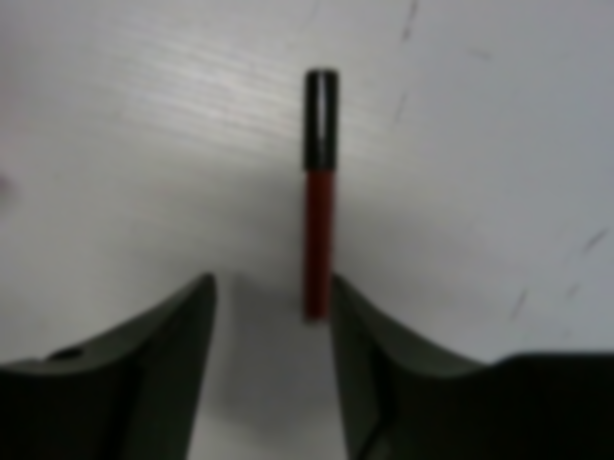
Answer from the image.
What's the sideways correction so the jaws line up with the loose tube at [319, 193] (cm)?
right 1.8 cm
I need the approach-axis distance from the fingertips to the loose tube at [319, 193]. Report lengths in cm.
approx. 3.5 cm
